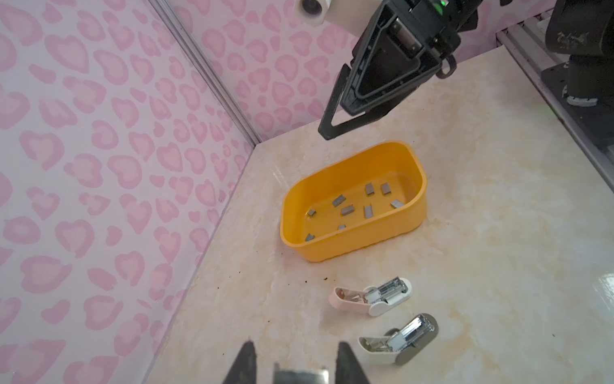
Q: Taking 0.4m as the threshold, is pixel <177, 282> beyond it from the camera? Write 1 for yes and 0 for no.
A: 1
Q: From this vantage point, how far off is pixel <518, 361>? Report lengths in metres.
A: 0.272m
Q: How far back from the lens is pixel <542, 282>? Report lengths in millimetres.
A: 307mm
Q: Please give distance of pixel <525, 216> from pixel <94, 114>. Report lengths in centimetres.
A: 76.1cm
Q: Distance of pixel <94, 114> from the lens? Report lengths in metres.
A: 0.543m
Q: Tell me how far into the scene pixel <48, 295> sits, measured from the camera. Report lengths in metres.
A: 0.418m
